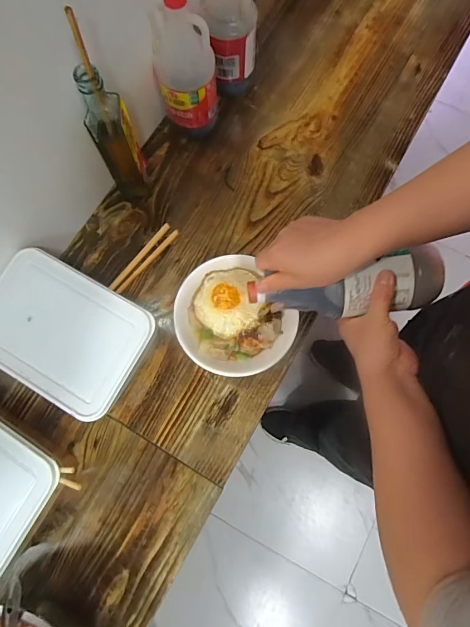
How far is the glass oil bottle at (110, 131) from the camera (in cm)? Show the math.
Edge pixels: (82, 64), (128, 198)
Real span ≈ 19.2 cm
Span in the image = √((128 − 82)² + (198 − 64)²) = 142 px
Focal length ≈ 370 px
Distance from the camera = focal length × real span ÷ span in the image = 370 × 19.2 ÷ 142 = 50.0 cm
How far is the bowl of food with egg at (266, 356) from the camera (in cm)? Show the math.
Edge pixels: (173, 315), (299, 315)
Real span ≈ 17.3 cm
Span in the image = 299 − 173 = 126 px
Distance from the camera = focal length × real span ÷ span in the image = 370 × 17.3 ÷ 126 = 50.8 cm
